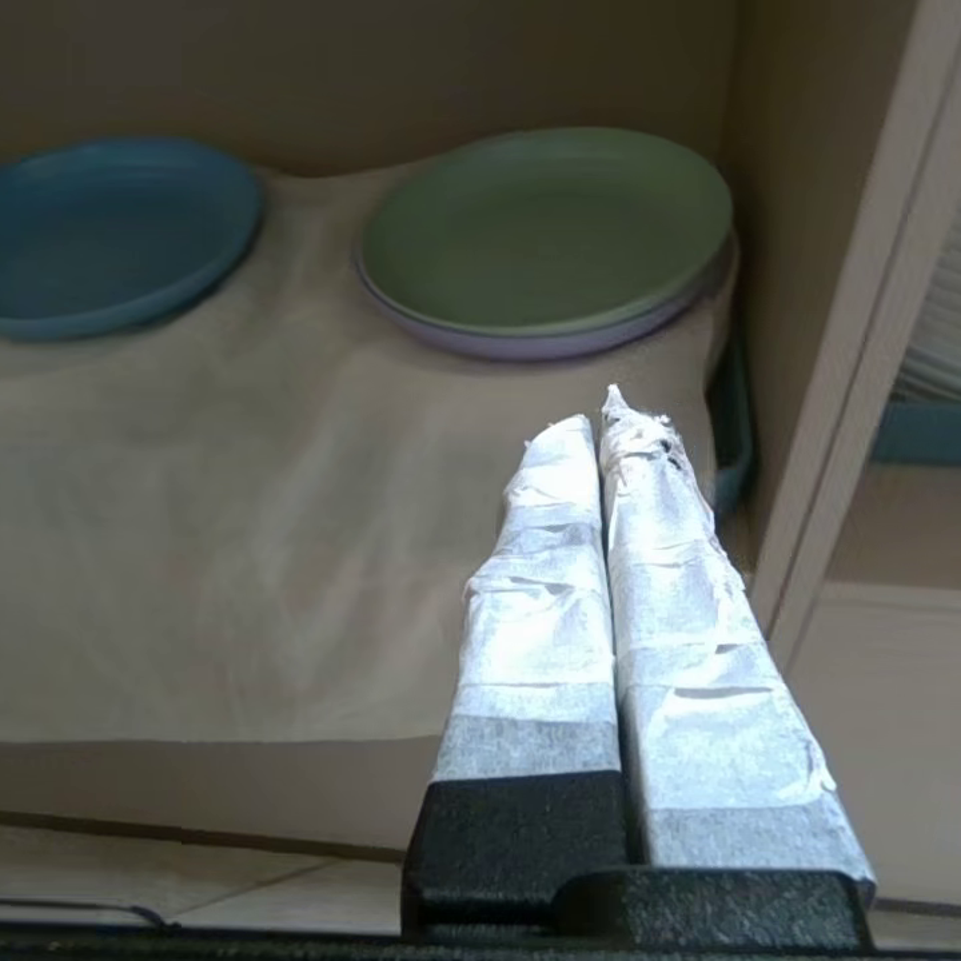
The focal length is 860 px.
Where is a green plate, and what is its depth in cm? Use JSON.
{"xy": [561, 224], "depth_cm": 49.5}
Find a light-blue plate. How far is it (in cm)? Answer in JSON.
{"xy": [80, 242], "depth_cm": 52.1}
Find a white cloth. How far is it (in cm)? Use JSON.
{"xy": [116, 538], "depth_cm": 43.5}
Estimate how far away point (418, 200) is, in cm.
50.2
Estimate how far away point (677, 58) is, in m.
0.584
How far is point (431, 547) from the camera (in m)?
0.425
